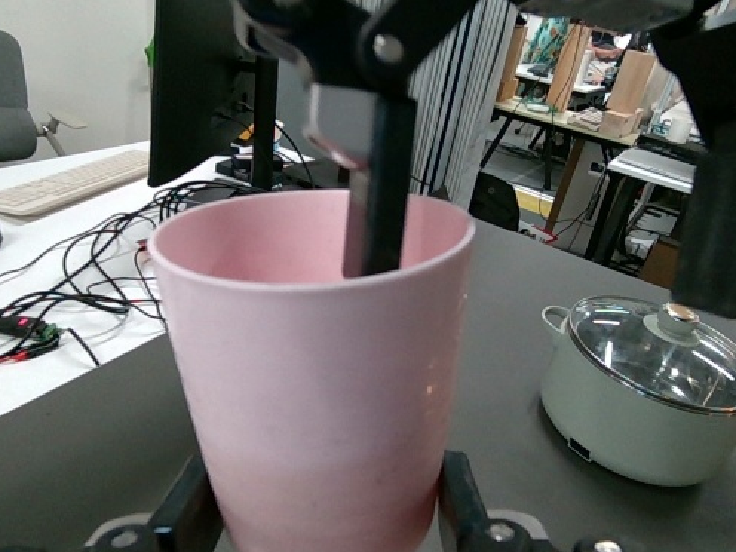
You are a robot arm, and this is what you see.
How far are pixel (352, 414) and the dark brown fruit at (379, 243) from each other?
Not in frame
Where in the image do you see any cup, and how far from the camera (in mm)?
(318, 388), 96 millimeters
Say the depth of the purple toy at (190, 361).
Not in the image
